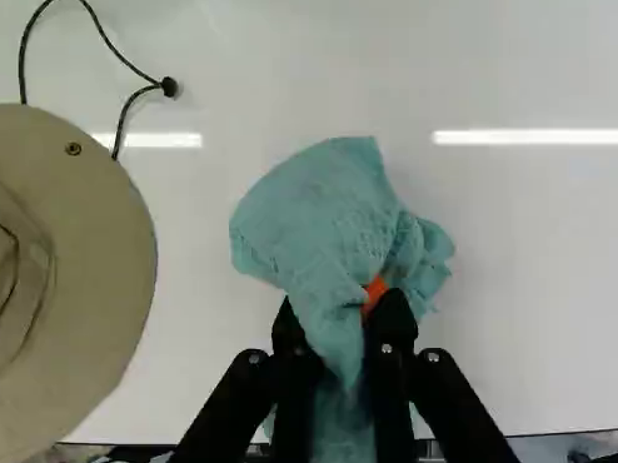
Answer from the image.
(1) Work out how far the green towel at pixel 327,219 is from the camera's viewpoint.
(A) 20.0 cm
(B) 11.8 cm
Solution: (B)
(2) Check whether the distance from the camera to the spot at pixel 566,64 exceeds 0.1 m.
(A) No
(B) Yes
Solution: (B)
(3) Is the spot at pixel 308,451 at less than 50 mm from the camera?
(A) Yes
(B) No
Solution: (B)
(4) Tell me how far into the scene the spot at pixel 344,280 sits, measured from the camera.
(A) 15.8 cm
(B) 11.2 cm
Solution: (B)
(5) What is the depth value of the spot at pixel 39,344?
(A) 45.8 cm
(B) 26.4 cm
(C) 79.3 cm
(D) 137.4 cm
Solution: (B)
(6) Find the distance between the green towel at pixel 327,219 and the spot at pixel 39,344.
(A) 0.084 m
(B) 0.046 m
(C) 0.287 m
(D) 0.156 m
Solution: (C)
